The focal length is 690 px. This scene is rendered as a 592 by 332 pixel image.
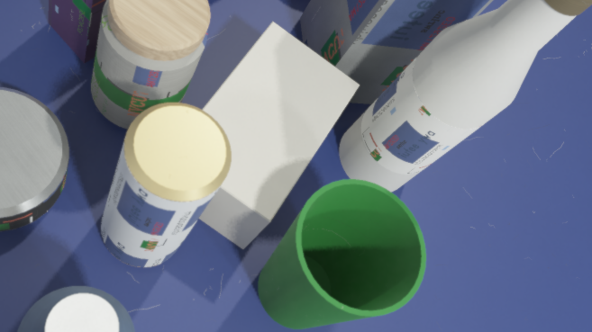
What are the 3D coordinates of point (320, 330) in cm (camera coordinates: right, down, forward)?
(1.7, 11.2, 46.3)

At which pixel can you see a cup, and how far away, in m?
[344, 258], 0.454 m

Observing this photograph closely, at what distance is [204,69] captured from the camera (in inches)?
20.13

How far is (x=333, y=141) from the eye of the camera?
1.726 ft

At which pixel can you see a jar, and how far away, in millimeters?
(148,41), 380 millimeters

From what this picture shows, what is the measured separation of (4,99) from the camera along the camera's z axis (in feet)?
1.360

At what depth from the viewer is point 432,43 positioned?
1.355 feet

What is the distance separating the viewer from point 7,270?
1.346ft

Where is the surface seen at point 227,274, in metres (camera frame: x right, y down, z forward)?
(-0.046, 0.073, 0.456)

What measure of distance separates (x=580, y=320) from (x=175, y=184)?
0.373 m

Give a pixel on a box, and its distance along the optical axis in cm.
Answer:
[271,129], 43.9 cm

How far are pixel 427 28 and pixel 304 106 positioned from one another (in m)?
0.096

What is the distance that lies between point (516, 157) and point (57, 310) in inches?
16.44

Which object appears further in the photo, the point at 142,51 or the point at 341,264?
the point at 341,264

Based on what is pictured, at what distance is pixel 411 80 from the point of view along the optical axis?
42.6cm

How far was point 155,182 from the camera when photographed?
12.66 inches

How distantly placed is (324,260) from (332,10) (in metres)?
0.179

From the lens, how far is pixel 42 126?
416mm

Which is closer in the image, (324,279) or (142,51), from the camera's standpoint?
(142,51)
